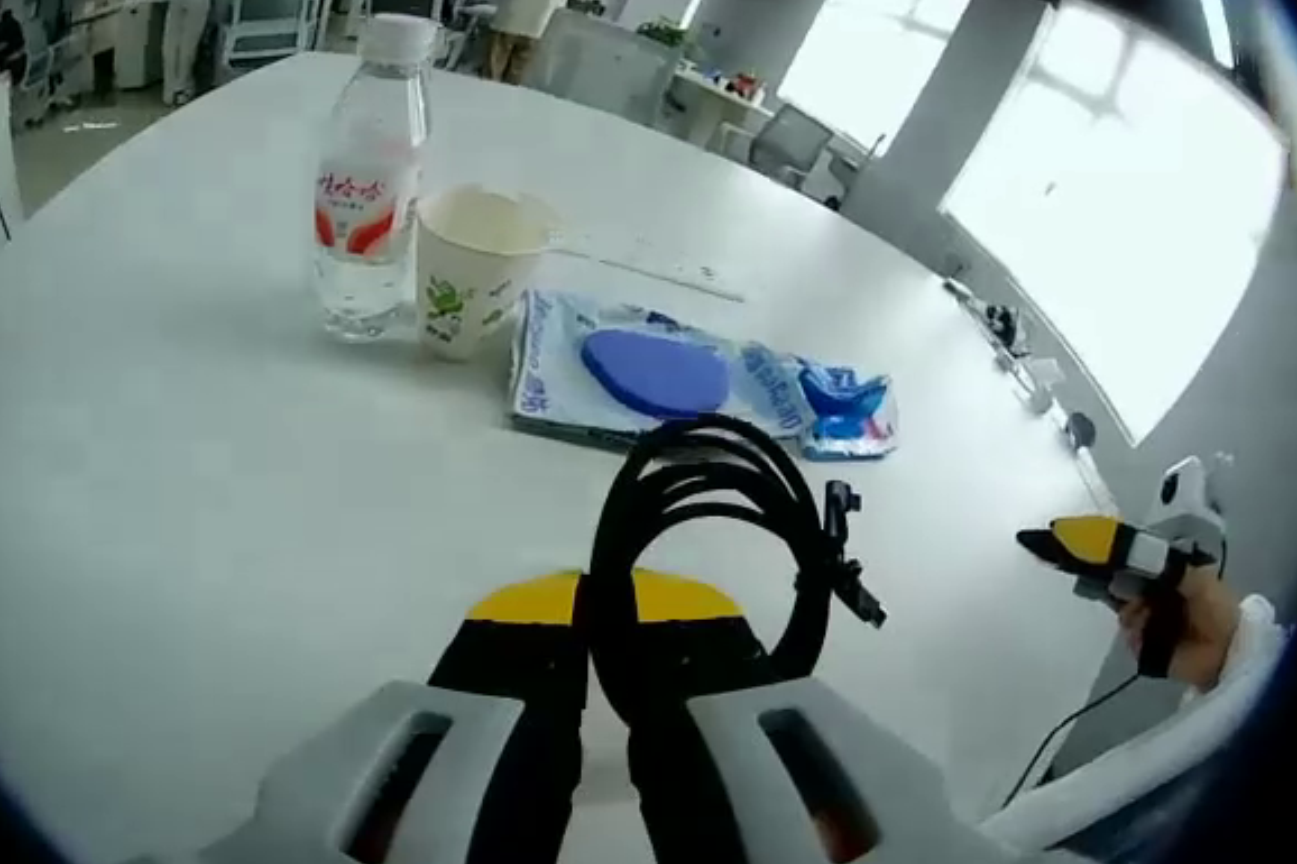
> Could you tell me how long the paper cup located at <470, 268> is in the real world?
10.2 centimeters
> Estimate the camera's range to the paper cup located at <470, 268>.
22.4 centimeters
